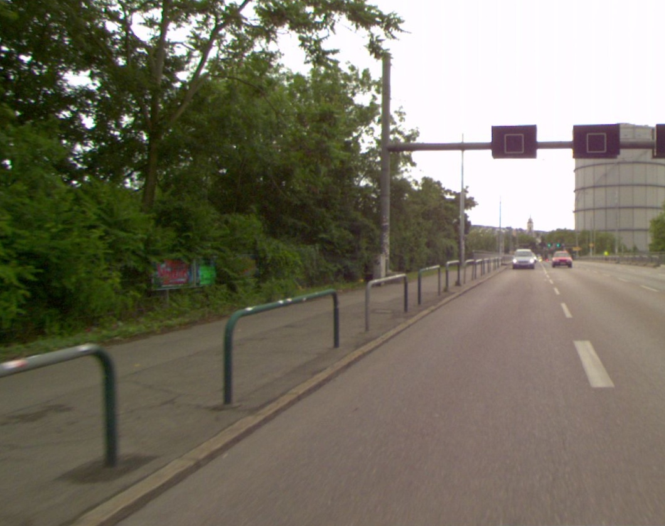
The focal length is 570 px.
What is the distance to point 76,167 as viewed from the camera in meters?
14.5

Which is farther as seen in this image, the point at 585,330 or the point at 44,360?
the point at 585,330

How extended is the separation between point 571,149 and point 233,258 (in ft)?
42.6

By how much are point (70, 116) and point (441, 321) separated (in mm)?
9305

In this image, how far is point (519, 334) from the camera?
9.92 metres

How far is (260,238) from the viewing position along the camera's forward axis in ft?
58.8

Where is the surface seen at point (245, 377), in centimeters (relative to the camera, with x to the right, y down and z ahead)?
(-92, 142, 783)

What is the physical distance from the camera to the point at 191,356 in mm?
9360

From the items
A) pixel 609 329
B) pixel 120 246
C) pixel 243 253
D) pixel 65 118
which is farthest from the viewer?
pixel 243 253

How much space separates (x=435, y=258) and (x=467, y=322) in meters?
26.7

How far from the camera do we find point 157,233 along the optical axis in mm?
15051

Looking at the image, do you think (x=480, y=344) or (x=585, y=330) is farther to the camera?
(x=585, y=330)

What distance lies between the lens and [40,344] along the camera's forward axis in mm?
11093

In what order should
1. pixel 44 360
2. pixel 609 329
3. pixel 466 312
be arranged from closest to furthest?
1. pixel 44 360
2. pixel 609 329
3. pixel 466 312

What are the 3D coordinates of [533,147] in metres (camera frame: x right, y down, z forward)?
(7.66, -4.39, 20.51)

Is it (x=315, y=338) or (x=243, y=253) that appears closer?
(x=315, y=338)

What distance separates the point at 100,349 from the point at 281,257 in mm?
8190

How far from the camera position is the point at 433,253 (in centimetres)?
3731

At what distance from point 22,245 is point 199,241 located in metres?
5.17

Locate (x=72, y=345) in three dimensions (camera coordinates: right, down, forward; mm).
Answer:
(-3842, 1297, 10893)

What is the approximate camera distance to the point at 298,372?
798cm

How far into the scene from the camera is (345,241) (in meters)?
22.5

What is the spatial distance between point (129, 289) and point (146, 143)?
620 centimetres
